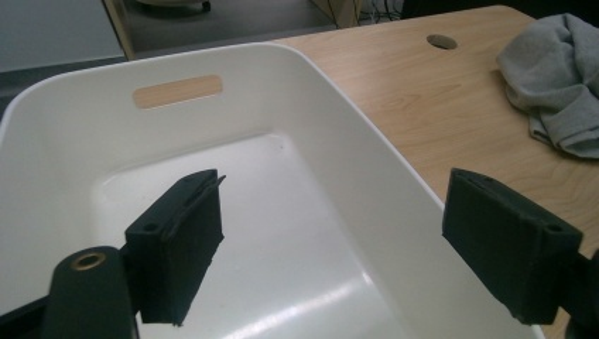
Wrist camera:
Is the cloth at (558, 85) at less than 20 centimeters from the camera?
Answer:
Nope
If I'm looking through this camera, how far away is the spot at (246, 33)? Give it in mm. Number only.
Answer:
1659
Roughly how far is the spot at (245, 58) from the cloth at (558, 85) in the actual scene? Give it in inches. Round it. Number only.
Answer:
14
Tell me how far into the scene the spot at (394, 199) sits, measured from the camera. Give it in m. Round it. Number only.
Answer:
0.19
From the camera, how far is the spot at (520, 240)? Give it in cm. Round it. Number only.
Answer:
7
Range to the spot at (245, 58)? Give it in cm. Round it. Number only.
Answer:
25
